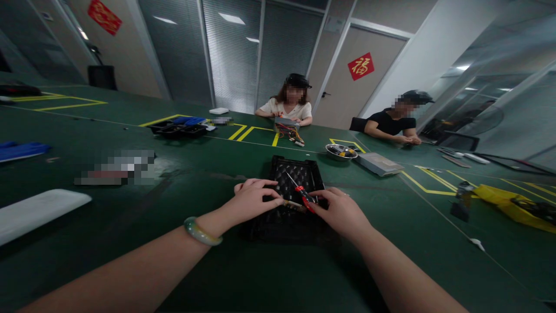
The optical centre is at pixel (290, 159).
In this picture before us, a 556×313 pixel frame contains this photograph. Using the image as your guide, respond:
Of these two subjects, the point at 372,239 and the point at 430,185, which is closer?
the point at 372,239

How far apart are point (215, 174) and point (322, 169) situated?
39.9 centimetres

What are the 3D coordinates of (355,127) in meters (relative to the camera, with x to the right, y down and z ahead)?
(0.817, -0.534, 1.700)

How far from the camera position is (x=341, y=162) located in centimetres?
64.9

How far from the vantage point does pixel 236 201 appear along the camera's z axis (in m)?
0.273

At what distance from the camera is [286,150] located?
67.5 cm

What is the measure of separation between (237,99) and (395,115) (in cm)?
323.5

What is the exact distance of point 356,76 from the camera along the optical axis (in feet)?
8.342

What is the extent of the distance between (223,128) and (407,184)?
0.992 metres

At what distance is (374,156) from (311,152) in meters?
0.346

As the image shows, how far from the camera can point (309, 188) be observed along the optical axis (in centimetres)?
44.6

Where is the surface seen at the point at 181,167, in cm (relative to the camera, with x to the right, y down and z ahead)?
(-34.7, 3.6, 43.1)

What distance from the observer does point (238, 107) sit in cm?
327.0

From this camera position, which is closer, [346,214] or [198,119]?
[346,214]

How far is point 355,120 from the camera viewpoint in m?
1.754

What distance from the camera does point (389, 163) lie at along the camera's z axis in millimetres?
644

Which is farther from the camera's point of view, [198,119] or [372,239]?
[198,119]

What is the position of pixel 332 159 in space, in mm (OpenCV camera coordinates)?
(209, 1, 663)

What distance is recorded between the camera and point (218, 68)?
2.649 meters

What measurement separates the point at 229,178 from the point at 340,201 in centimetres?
33.2

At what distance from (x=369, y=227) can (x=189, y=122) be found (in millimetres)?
854
